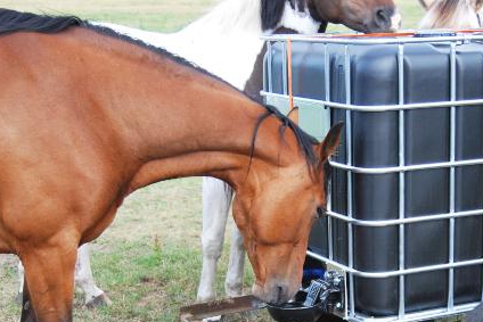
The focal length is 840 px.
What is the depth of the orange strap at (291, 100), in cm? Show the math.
Opposite edges: (291, 40), (290, 115)
Actual size ≈ 32.2 cm
Size in the image = sqrt((291 - 290)^2 + (115 - 40)^2) = 75 px
Distance = focal length * actual size / size in the image = 840 * 32.2 / 75 = 360.6 cm
